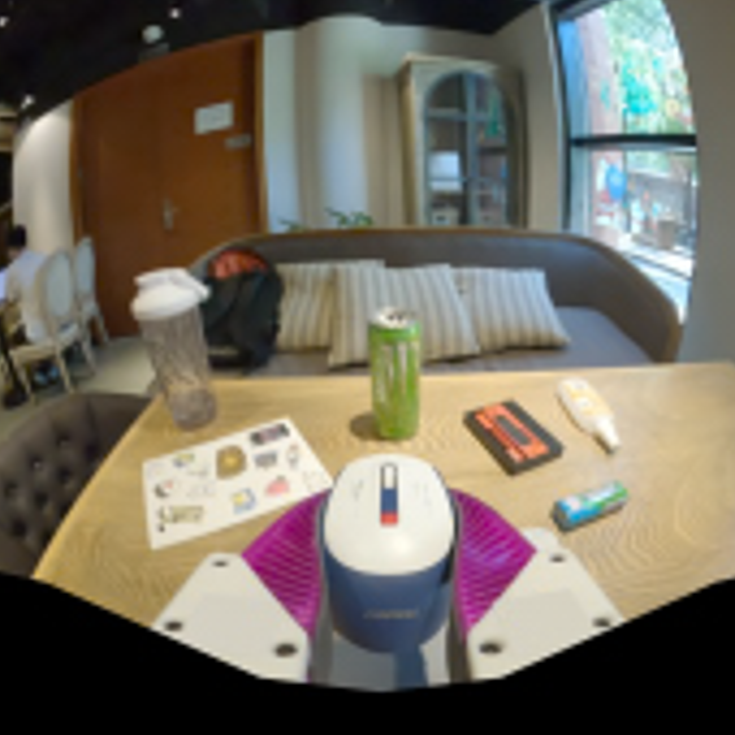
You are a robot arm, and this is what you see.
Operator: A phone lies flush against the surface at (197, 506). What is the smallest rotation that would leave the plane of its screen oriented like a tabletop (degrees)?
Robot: 1°
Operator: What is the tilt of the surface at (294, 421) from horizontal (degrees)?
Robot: 0°
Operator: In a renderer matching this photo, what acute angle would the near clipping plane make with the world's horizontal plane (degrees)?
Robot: 62°
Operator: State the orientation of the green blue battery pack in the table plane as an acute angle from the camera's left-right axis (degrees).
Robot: 9°
